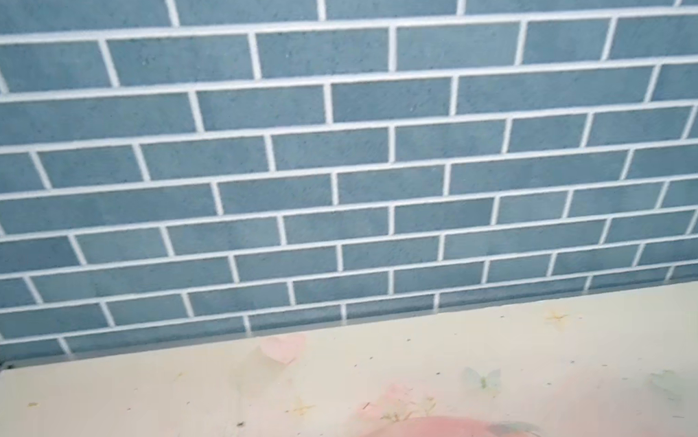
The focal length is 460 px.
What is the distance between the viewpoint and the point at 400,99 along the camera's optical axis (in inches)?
19.39

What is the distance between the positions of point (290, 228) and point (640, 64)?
405mm

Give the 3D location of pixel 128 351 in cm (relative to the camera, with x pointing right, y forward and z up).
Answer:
(-26.9, 57.0, -15.6)

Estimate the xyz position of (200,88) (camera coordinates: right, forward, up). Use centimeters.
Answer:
(-13.5, 47.3, 10.5)

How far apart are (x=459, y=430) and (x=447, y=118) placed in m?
0.30

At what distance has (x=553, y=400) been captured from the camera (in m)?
0.44

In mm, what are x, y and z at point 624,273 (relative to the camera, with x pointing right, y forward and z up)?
(390, 623, -74)

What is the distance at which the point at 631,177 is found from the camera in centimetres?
55.7

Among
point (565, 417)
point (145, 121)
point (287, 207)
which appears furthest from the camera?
point (287, 207)

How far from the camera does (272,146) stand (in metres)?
0.50

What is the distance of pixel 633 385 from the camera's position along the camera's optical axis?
449 mm

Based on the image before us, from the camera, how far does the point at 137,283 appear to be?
552 mm

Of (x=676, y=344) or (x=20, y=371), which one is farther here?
(x=20, y=371)

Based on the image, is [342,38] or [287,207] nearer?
[342,38]

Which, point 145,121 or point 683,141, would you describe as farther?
point 683,141

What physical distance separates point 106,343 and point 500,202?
51.2 centimetres

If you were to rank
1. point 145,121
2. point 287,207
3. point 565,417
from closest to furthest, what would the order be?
point 565,417 < point 145,121 < point 287,207

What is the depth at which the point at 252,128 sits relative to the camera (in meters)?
0.49

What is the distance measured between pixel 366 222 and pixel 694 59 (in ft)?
1.26

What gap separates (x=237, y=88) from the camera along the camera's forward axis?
1.561ft

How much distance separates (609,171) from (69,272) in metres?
0.63

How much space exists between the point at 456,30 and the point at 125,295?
0.45m

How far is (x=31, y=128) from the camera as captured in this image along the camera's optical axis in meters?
0.47
